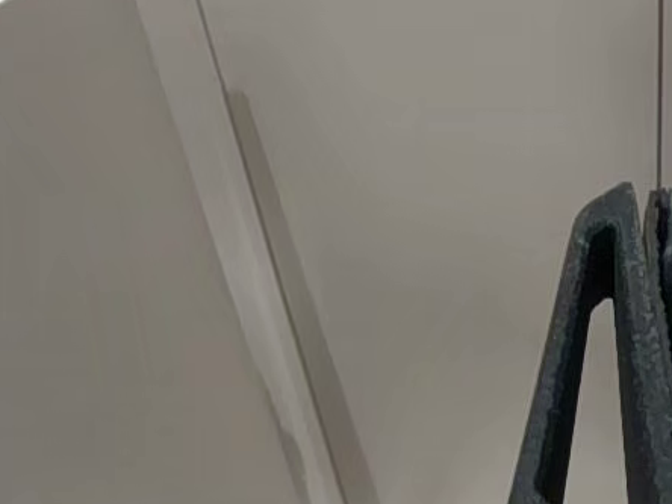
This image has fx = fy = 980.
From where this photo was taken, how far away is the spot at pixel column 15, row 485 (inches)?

about 24.3 inches

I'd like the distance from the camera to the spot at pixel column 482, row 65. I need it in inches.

about 24.3 inches

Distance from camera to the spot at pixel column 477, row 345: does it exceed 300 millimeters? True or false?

true

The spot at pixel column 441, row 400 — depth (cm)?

about 85.5 centimeters

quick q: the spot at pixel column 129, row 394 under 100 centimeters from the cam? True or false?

true

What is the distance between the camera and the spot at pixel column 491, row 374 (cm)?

about 80.5 centimeters

